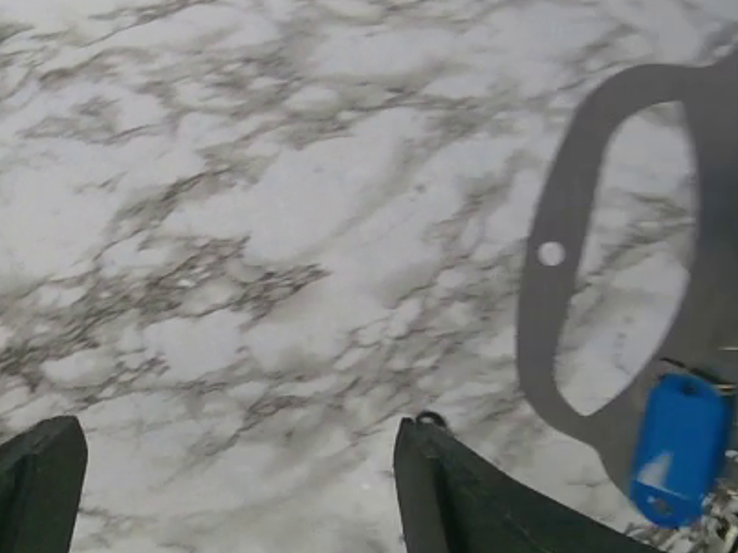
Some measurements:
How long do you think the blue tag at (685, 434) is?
The true length of the blue tag at (685, 434), not its pixel size, is 0.050 m.

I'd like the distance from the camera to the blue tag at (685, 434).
In camera coordinates, the blue tag at (685, 434) has a depth of 0.216 m.

